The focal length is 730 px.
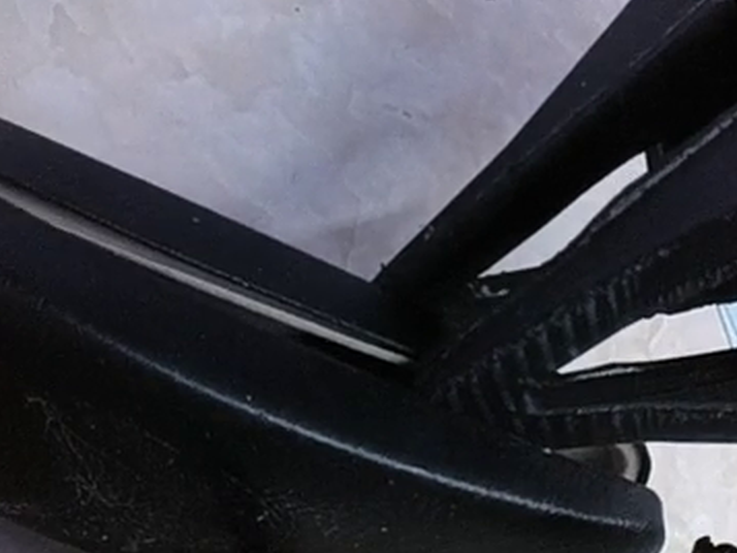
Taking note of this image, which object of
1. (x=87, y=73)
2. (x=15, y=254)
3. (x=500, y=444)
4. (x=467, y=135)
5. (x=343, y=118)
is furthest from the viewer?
(x=467, y=135)

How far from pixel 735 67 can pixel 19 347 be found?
0.117 m

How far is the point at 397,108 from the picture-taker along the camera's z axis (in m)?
0.221

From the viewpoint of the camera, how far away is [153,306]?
8.4cm

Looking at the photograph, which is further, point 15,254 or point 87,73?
point 87,73

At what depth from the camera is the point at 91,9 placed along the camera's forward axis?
6.79 inches

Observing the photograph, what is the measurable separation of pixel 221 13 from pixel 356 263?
0.268 ft

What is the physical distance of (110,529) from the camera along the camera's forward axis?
0.308 feet

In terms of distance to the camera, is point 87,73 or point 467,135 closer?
point 87,73

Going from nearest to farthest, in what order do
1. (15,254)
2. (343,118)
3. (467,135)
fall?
(15,254)
(343,118)
(467,135)

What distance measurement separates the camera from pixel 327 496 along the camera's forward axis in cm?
8.9

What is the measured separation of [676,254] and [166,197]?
71 mm

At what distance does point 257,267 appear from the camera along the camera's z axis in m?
0.104

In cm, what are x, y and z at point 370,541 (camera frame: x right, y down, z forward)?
(0.0, 3.5, 9.3)

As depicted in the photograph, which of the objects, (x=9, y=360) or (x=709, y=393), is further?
(x=709, y=393)

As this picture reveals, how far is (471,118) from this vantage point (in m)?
0.239

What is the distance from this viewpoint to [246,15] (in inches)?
7.97

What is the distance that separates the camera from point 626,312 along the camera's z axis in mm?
90

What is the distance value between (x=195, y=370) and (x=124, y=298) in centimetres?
1.2

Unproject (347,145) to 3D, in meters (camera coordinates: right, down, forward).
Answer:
(-0.006, -0.036, 0.202)

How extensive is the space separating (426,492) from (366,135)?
13.7cm

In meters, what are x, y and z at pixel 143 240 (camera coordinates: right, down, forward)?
(-0.030, -0.005, 0.095)

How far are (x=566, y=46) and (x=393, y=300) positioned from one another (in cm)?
22.6
